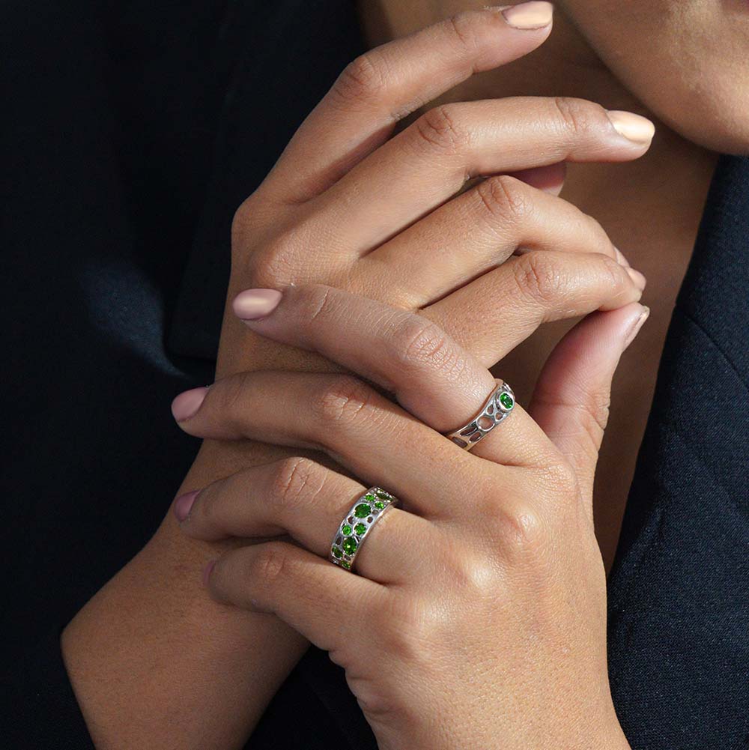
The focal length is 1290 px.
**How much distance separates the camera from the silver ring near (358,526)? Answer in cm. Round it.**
27 centimetres.

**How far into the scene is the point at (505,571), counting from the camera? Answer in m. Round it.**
0.27 metres.

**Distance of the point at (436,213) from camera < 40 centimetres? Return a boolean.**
True

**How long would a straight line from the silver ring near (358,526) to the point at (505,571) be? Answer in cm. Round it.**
3 centimetres.

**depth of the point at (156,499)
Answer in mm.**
365 millimetres.

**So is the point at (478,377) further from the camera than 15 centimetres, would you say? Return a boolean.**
True

